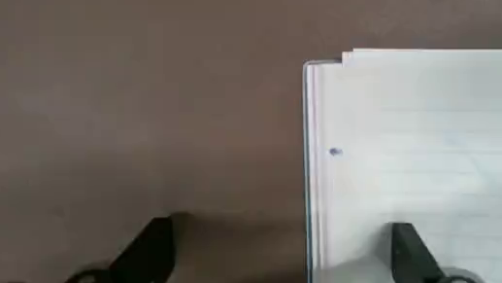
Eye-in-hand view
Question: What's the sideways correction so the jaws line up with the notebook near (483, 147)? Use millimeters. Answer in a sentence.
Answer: The left-right offset of the notebook near (483, 147) with respect to the end effector is 76 mm to the right.

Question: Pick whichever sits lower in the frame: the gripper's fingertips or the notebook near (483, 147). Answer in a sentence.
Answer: The gripper's fingertips are lower in the frame.

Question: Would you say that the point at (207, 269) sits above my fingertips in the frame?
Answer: No.

